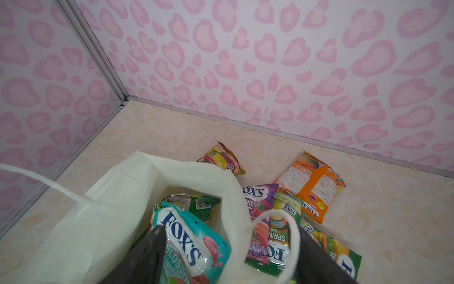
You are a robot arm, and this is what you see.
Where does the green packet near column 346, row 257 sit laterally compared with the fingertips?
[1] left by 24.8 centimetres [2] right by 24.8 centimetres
2

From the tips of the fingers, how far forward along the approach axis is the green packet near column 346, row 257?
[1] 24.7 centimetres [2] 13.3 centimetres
2

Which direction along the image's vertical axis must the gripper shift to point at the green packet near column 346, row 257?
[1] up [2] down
2

